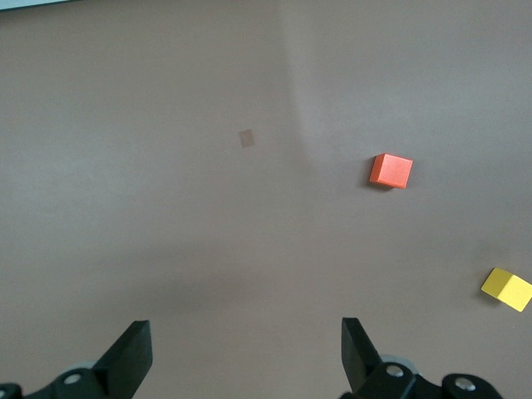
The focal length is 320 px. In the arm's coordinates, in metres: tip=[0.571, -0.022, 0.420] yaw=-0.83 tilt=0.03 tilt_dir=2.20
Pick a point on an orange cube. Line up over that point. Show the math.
Orange cube: pixel (391, 170)
Spot straight below the gripper: (270, 217)
Gap right in the image ≈ 0.206 m
Gap up in the image ≈ 0.080 m
Image right, in the arm's axes = (cos(yaw), sin(yaw)) = (cos(-0.83), sin(-0.83)) = (0.675, -0.738)
Image up, in the arm's axes = (-sin(yaw), cos(yaw)) = (0.738, 0.675)
Move = gap right × image right + gap up × image up = 0.206 × (0.675, -0.738) + 0.080 × (0.738, 0.675) = (0.198, -0.098) m
New position = tip + move = (0.571, -0.022) + (0.198, -0.098) = (0.769, -0.120) m
Length of the move = √(0.198² + (-0.098)²) = 0.221 m
Lined up to begin with (within 0.02 m)? 0.221 ≥ 0.02, so no
